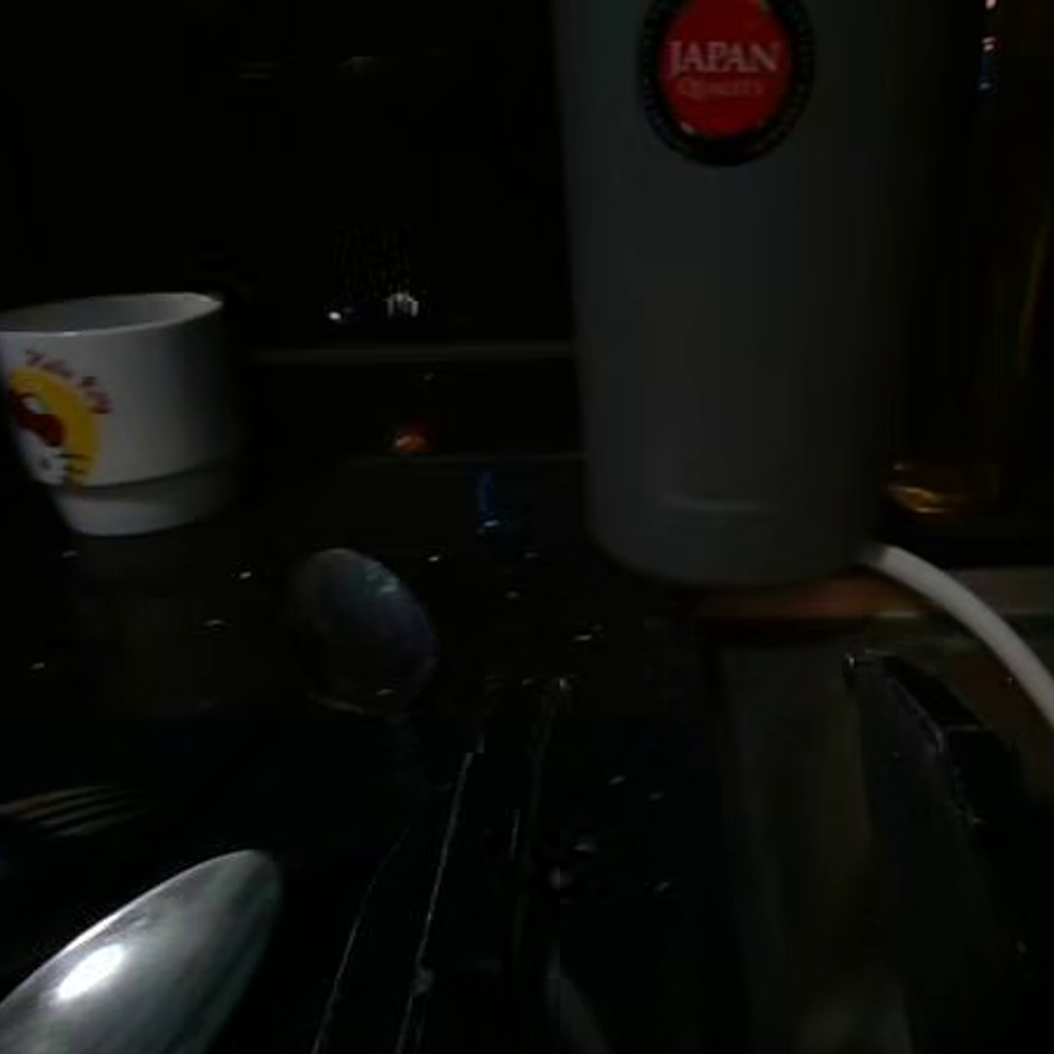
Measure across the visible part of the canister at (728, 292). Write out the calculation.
Actual span ≈ 10.7 cm
Endpoints: (572, 292), (911, 292)
Apparent span = 911 - 572 = 339 px
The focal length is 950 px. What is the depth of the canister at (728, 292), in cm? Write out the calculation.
Distance = focal length * actual span / apparent span = 950 * 10.7 / 339 = 30.0 cm
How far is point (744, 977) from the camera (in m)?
0.18
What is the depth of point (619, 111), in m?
0.27
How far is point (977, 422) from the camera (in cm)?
35.4
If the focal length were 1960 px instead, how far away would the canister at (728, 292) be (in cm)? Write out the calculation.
Distance = focal length * actual span / apparent span = 1960 * 10.7 / 339 = 61.9 cm
